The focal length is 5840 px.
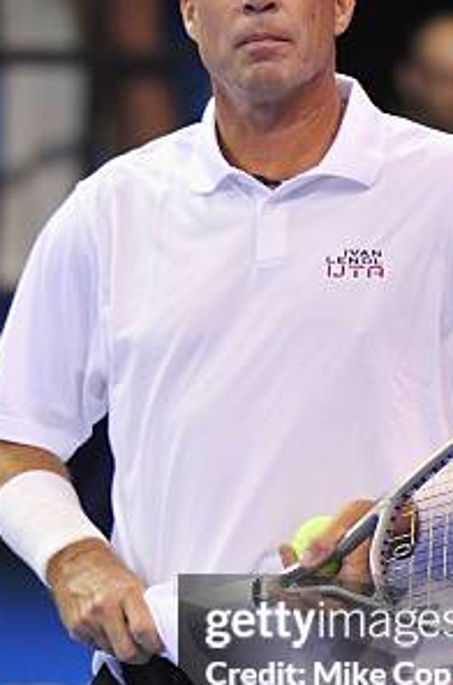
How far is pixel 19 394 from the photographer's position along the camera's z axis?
8.30 m

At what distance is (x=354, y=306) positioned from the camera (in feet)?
25.5

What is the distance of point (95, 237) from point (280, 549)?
0.68 meters

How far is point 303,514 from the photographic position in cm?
774

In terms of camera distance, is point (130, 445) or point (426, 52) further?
point (426, 52)

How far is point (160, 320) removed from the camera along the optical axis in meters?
7.92

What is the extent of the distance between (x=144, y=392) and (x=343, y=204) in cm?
37

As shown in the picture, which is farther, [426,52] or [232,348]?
[426,52]

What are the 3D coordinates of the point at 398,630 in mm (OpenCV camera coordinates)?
(229, 382, 7752)

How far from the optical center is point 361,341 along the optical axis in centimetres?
773

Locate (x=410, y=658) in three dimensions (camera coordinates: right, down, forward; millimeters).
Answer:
(245, 421, 7798)

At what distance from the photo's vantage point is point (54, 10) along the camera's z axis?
47.4 ft

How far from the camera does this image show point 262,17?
779 cm

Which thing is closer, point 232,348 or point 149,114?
point 232,348

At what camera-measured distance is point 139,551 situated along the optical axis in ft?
26.2

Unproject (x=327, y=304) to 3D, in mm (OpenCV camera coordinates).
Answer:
(134, -51, 7773)

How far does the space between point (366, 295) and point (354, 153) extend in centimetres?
27

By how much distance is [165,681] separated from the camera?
7981 mm

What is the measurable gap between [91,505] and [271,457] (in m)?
5.75

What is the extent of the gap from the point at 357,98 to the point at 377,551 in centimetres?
99

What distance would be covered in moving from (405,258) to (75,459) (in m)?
5.80
